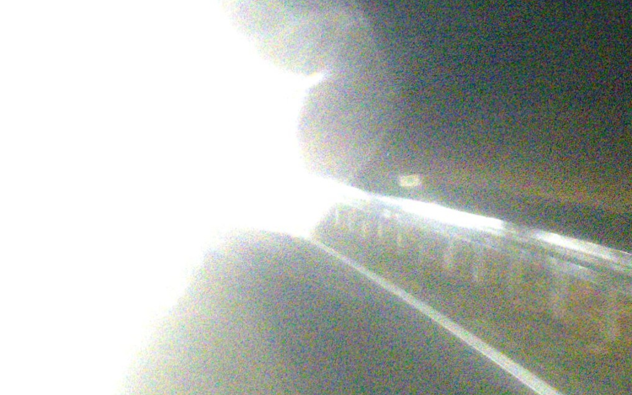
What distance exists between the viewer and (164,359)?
14192mm

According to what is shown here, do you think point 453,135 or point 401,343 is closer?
point 401,343

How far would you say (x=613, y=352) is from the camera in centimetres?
1460

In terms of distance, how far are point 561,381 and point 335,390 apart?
58.0 inches

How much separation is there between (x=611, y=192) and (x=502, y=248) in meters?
1.75

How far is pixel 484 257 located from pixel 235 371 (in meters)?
10.5

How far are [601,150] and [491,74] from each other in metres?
21.1

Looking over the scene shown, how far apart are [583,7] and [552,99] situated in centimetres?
161

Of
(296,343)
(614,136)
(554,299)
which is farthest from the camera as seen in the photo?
(614,136)

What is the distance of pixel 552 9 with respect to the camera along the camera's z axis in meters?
41.1

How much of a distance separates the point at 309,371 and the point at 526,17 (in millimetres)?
31299

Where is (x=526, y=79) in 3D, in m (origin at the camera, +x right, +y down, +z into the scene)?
(4.10, -2.29, 41.56)

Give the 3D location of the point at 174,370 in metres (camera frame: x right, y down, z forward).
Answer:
(-0.90, 1.10, 13.55)

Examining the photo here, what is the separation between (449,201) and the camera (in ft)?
104

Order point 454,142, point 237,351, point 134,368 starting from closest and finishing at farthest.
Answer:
point 134,368 < point 237,351 < point 454,142

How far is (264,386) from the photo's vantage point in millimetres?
12993

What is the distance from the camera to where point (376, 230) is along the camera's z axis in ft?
105

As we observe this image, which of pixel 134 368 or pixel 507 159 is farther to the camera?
pixel 507 159

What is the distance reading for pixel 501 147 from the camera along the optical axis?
32.2 m

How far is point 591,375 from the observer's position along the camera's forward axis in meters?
13.3

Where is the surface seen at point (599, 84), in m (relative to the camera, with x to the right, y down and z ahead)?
(4.40, -1.76, 33.15)

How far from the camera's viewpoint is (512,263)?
22.7 m

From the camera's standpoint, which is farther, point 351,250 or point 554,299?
point 351,250
